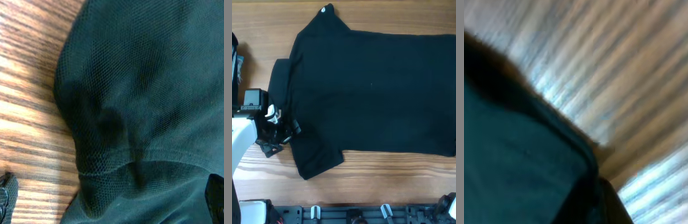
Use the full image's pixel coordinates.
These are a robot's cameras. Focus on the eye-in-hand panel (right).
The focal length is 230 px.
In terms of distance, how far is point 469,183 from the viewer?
0.380ft

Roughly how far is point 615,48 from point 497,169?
75mm

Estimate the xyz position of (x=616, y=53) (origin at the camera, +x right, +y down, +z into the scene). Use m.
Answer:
(0.012, -0.018, 0.067)

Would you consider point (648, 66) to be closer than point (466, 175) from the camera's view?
Yes

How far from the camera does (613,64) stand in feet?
0.227

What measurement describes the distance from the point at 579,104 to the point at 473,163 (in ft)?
0.203

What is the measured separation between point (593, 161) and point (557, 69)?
3.9cm

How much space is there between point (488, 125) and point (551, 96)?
31 millimetres

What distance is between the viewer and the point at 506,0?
0.069 metres

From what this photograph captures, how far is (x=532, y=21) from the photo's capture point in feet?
0.229

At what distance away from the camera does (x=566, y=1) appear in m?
0.064

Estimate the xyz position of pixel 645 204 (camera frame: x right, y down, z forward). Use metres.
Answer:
(0.030, 0.040, 0.094)

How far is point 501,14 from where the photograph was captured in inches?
2.81

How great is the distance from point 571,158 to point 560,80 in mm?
32

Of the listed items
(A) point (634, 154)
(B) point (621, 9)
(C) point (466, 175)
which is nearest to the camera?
(B) point (621, 9)

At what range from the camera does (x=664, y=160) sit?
3.19 inches

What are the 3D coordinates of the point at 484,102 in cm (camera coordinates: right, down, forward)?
(-3.5, -0.3, 8.8)

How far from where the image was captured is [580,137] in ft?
0.282

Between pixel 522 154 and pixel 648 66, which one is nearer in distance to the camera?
pixel 648 66

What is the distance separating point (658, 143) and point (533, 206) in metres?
0.067

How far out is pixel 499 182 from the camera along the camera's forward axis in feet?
0.354

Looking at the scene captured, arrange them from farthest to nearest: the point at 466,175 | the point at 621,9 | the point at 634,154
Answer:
the point at 466,175, the point at 634,154, the point at 621,9

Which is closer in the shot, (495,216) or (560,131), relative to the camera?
(560,131)
